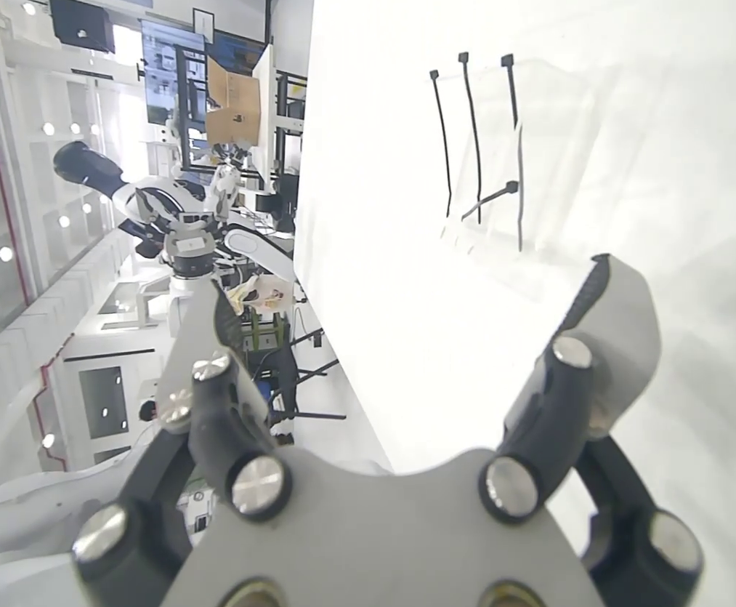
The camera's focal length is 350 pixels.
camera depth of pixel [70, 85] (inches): 173.1
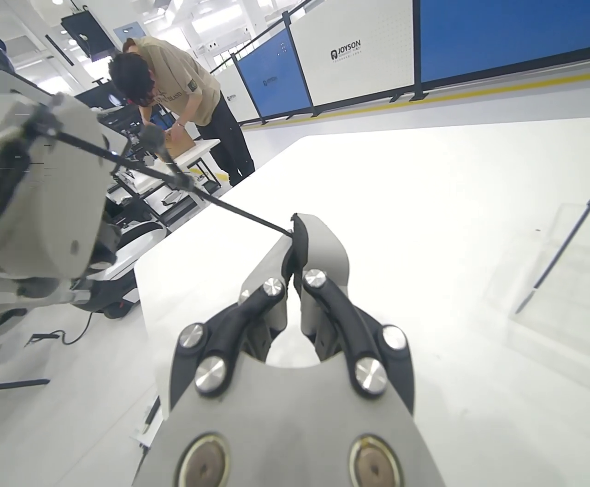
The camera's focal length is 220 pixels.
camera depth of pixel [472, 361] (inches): 6.0
